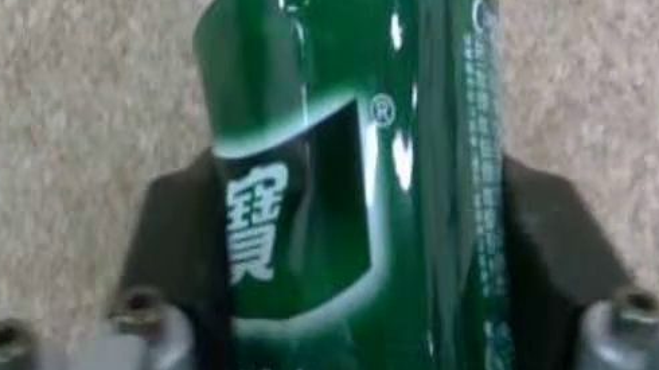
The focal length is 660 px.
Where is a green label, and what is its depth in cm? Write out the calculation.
Position in the image: (350, 53)
Endpoints: (229, 259), (503, 246)
Apparent span = sqrt((503 - 229)^2 + (259 - 246)^2) = 274 px
True span: about 4.1 cm
Distance = focal length * true span / apparent span = 660 * 4.1 / 274 = 9.9 cm
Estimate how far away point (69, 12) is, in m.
0.139
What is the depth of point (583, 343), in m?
0.083
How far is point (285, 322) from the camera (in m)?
0.094
